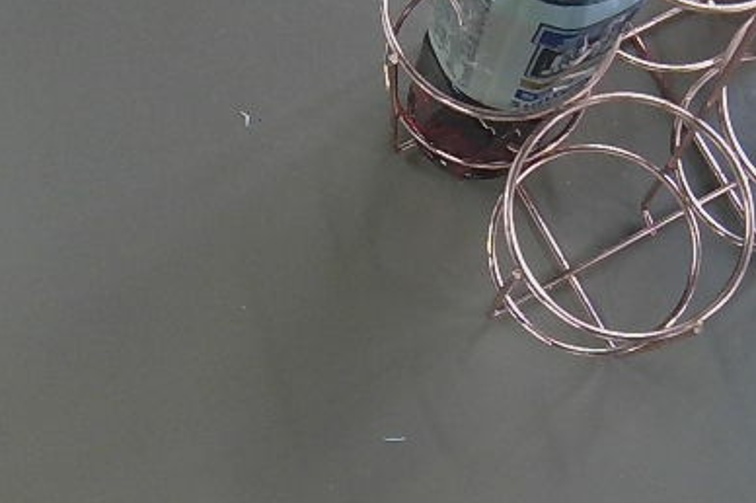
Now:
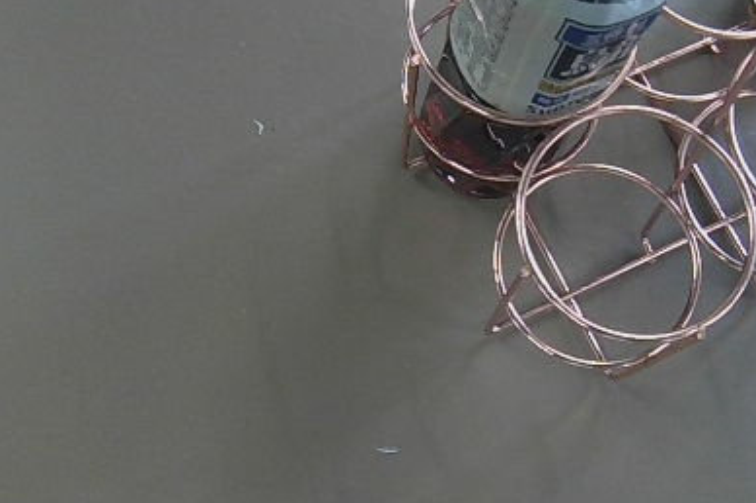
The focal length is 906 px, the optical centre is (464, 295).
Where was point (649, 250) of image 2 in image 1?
[650, 221]
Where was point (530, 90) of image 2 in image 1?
[512, 87]
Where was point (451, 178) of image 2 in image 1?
[442, 162]
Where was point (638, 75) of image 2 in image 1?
[632, 38]
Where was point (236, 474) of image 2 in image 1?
[246, 472]
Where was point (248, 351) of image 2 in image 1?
[250, 349]
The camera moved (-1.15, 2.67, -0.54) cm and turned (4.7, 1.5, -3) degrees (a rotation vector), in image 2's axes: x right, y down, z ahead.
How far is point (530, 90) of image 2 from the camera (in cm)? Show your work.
Same point in image 1: (512, 87)
Lens distortion: small
Corrected for the turn = (512, 87) rotated by (-4.7, -1.5, 3) degrees = (496, 166)
Disparity in y = 166 − 90 = 76 px
Pixels from centre = 166 − 295 = -129 px
Depth = (focal length × move down − pixels from centre × move ahead) / disparity = (906 × 2.67 − (-129) × (-0.54)) / 76 = (2419.02 − 69.66) / 76 = 2349.36 / 76 = 30.9 cm
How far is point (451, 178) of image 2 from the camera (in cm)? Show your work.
Same point in image 1: (442, 162)
Lens distortion: small
Corrected for the turn = (442, 162) rotated by (-4.7, -1.5, 3) degrees = (424, 235)
Disparity in y = 235 − 178 = 57 px
Pixels from centre = 235 − 295 = -60 px
Depth = (focal length × move down − pixels from centre × move ahead) / disparity = (906 × 2.67 − (-60) × (-0.54)) / 57 = (2419.02 − 32.4) / 57 = 2386.62 / 57 = 41.9 cm
